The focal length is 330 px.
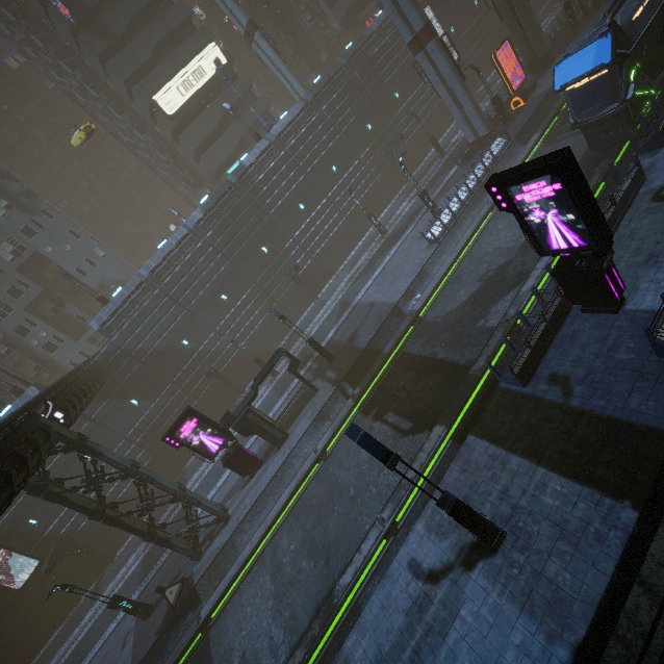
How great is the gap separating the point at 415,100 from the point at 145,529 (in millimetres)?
47390

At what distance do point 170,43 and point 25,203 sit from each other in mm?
24506

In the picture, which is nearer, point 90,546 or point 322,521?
point 322,521

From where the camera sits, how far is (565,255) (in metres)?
10.7

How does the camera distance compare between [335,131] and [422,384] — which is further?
[335,131]

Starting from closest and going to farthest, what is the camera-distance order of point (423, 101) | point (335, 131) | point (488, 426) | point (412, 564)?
point (412, 564)
point (488, 426)
point (335, 131)
point (423, 101)

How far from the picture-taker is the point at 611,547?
7769mm

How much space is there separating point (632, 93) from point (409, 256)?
1399 centimetres

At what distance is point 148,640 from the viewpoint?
1825cm

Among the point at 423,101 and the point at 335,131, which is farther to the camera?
the point at 423,101

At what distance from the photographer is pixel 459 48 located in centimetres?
4069

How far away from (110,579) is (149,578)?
7.96 metres

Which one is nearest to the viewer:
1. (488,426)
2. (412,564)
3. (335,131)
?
(412,564)

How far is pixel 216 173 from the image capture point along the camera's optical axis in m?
42.2

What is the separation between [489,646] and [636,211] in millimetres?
15852

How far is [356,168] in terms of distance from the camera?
36.2 m

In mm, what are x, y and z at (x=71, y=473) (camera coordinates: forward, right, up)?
(27884, -21844, -11807)

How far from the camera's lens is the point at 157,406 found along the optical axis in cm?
3003

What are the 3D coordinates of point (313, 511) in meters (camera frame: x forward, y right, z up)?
(17.08, -0.94, -9.20)

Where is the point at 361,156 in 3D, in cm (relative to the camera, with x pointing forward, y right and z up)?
(3641, 323, 1917)

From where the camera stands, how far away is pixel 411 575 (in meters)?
10.6

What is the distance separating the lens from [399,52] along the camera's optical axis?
37249 mm

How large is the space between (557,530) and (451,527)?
3.04 meters
